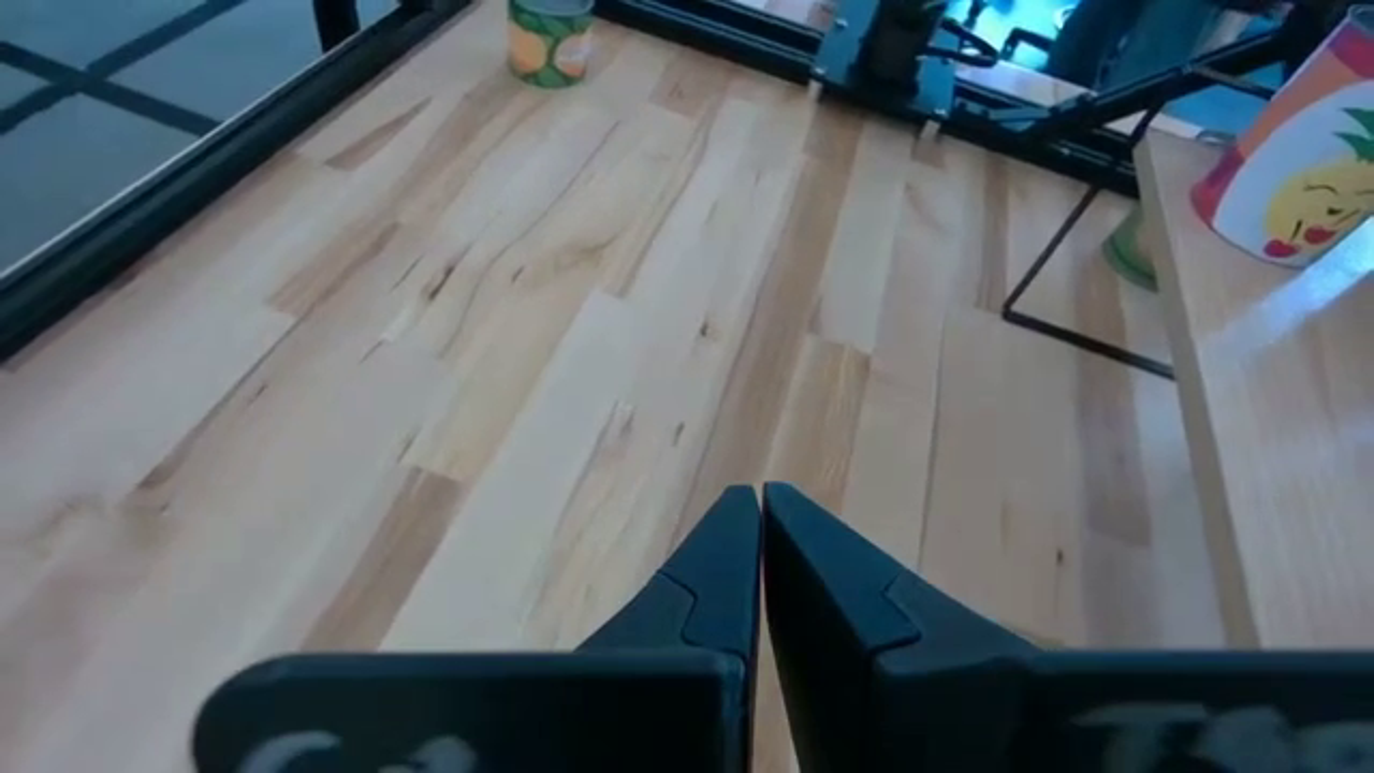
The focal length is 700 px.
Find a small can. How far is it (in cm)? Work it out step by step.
Location: (561, 52)
Edges: (509, 44), (589, 44)
Size in pixels = 589 - 509 = 80 px
Physical size ≈ 6.0 cm
Distance = focal length * physical size / size in pixels = 700 * 6.0 / 80 = 52.5 cm
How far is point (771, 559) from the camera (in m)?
0.090
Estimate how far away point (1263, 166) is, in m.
0.297
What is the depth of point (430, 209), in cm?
44.4
